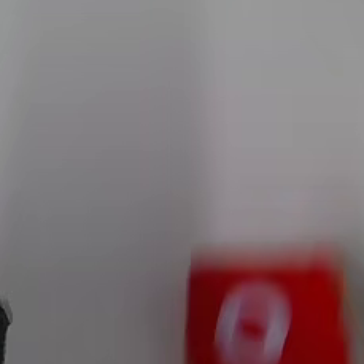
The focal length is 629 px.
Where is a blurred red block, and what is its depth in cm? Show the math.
Location: (267, 329)
Endpoints: (188, 331), (345, 331)
Apparent size = 345 - 188 = 157 px
Actual size ~ 2.8 cm
Depth = focal length * actual size / apparent size = 629 * 2.8 / 157 = 11.2 cm
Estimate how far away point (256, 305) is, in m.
0.113
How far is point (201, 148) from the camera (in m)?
0.142
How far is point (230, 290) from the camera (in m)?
0.115
